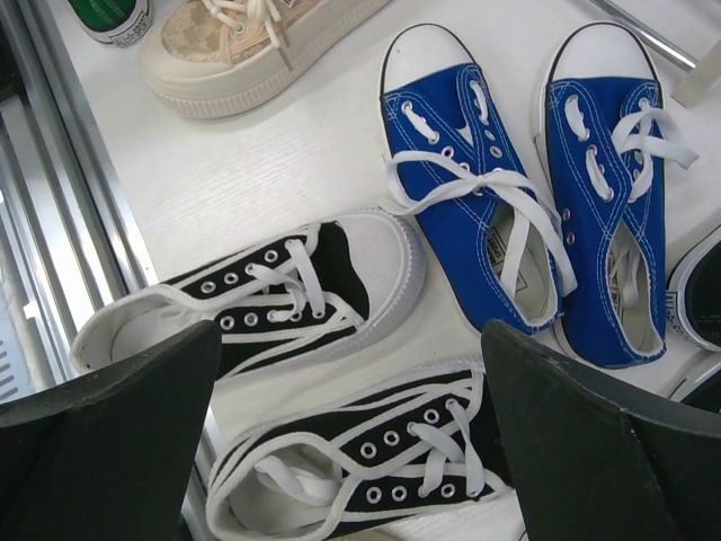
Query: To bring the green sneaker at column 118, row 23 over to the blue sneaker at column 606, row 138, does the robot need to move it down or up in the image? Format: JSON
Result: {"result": "down"}
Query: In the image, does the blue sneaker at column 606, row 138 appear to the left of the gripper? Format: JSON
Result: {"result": false}
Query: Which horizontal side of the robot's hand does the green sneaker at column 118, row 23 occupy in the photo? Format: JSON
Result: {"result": "left"}
